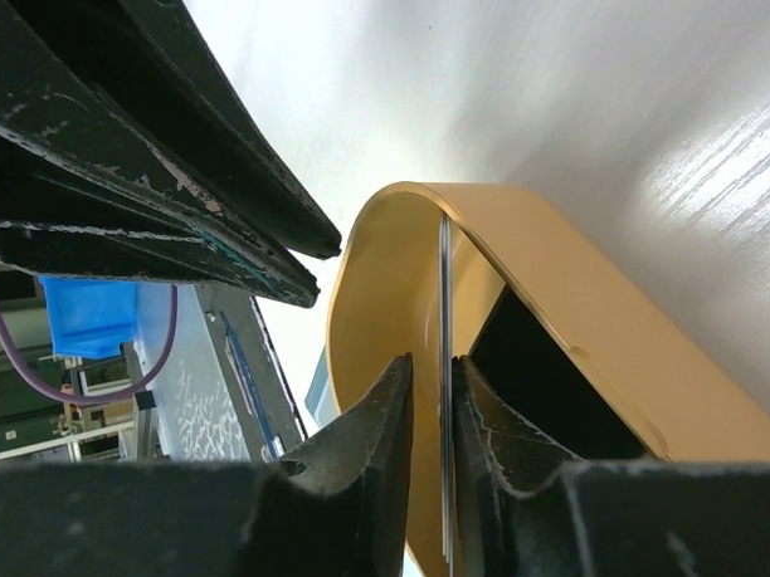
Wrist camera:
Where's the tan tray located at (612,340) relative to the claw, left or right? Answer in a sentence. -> With respect to the fingers, the tan tray located at (612,340) is located on the right.
